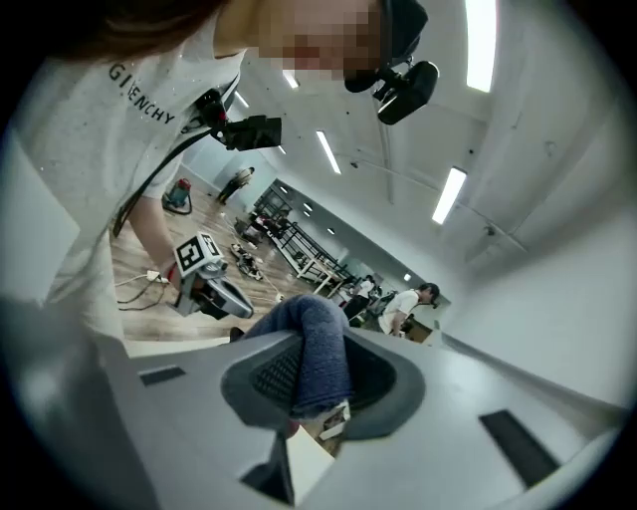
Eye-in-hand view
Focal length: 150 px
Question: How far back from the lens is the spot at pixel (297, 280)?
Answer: about 4189 mm

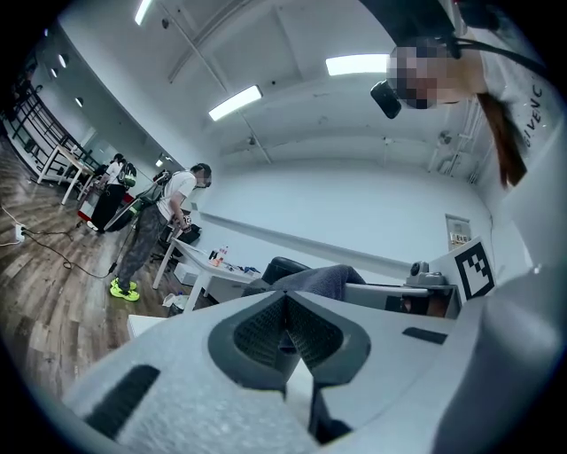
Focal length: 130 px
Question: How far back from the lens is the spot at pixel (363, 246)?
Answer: about 1449 mm

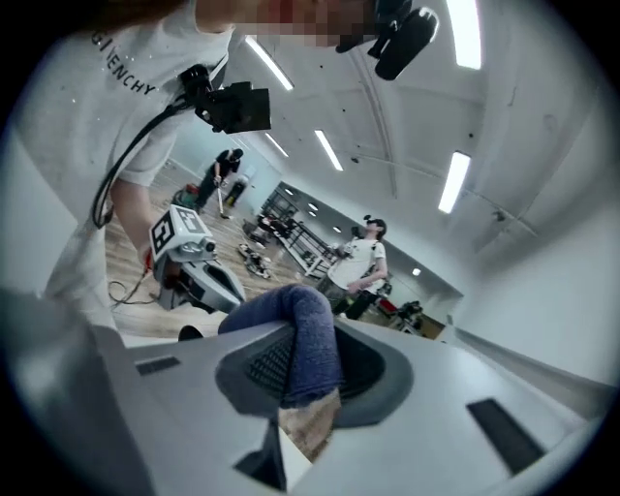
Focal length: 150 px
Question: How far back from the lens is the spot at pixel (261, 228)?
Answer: about 3800 mm

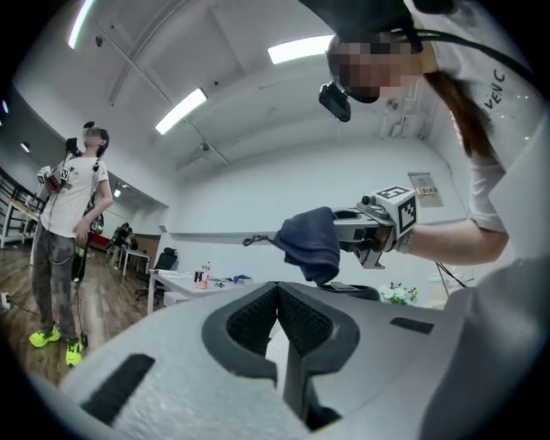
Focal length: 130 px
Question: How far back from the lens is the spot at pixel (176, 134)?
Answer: about 2181 mm

